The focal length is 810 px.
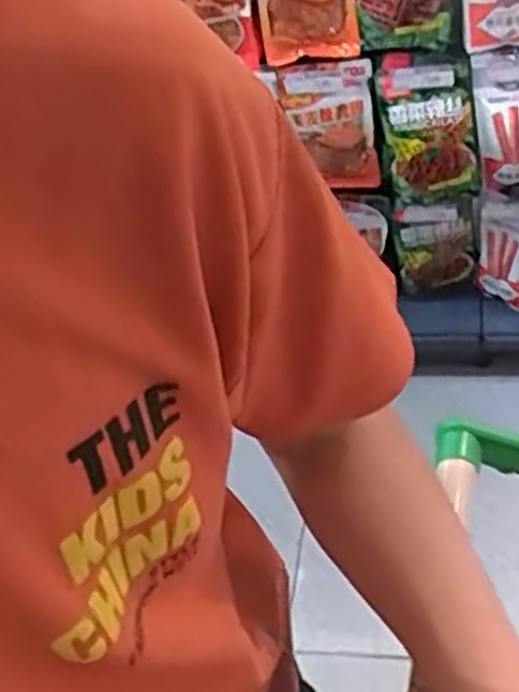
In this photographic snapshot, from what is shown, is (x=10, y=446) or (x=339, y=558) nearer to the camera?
(x=10, y=446)

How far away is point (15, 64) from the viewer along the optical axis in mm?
212

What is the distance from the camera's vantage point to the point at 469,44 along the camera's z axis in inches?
50.40

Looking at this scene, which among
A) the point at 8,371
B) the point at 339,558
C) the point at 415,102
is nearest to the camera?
the point at 8,371

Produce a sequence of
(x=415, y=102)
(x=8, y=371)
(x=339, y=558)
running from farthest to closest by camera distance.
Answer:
(x=415, y=102) > (x=339, y=558) > (x=8, y=371)

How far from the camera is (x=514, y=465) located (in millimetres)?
561

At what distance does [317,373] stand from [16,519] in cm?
14.3

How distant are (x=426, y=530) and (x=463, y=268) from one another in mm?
1293

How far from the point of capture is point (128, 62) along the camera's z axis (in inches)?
8.81

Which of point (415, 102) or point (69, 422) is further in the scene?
point (415, 102)

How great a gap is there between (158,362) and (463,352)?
1.507 metres

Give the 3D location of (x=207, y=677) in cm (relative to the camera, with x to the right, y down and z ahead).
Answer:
(-2.1, 15.0, 39.3)

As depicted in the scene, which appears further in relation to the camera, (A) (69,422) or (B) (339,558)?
(B) (339,558)

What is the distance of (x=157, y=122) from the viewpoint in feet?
0.759

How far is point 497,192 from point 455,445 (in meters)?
1.067

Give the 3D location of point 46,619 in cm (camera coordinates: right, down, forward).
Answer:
(-6.6, 8.6, 28.1)

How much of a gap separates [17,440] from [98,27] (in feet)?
0.381

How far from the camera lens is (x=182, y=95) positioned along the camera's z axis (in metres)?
0.232

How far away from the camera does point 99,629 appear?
0.981ft

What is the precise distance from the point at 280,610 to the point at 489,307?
126.3 cm

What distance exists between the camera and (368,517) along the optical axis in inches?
17.23

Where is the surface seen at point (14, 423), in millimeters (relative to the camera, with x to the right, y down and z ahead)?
(-66, 21, 240)

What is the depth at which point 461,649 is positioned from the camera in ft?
1.363
